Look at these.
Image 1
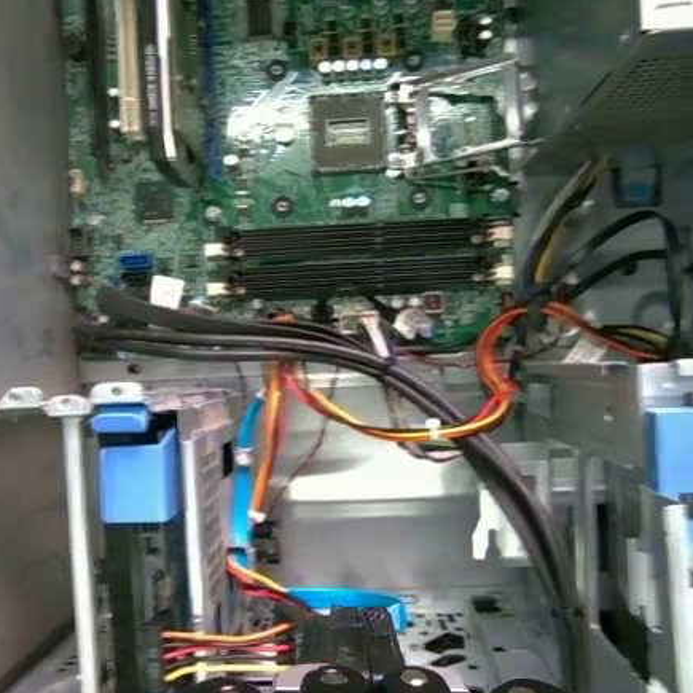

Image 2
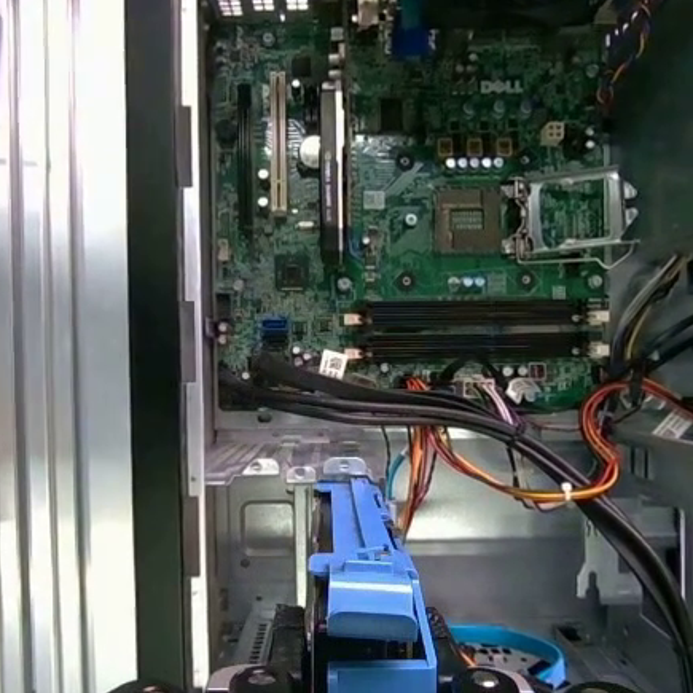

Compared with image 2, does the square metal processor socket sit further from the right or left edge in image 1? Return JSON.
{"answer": "right"}
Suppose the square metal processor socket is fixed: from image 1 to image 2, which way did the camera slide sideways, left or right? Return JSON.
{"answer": "left"}
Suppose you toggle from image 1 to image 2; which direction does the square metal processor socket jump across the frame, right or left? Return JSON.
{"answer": "right"}
